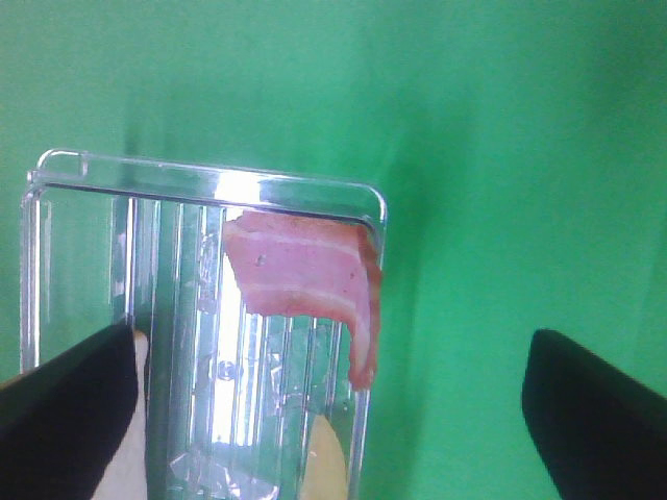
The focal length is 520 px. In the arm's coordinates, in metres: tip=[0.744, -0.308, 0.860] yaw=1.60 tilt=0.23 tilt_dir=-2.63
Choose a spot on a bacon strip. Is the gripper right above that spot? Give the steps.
Bacon strip: at (297, 266)
Going straight down, the gripper lands at: (353, 276)
Offset right in the image ≈ -0.024 m
Offset up in the image ≈ 0.002 m
Image right, in the arm's axes = (cos(yaw), sin(yaw)) = (cos(1.60), sin(1.60)) = (-0.029, 1.000)
Image up, in the arm's axes = (-sin(yaw), cos(yaw)) = (-1.000, -0.029)
Move = offset right * image right + offset up * image up = -0.024 * (-0.029, 1.000) + 0.002 * (-1.000, -0.029) = (-0.001, -0.024) m
New position = tip + move = (0.744, -0.308) + (-0.001, -0.024) = (0.743, -0.332) m
Distance to move = sqrt((-0.001)^2 + (-0.024)^2) = 0.024 m
Lined up (within 0.02 m)? 0.024 >= 0.02, so no
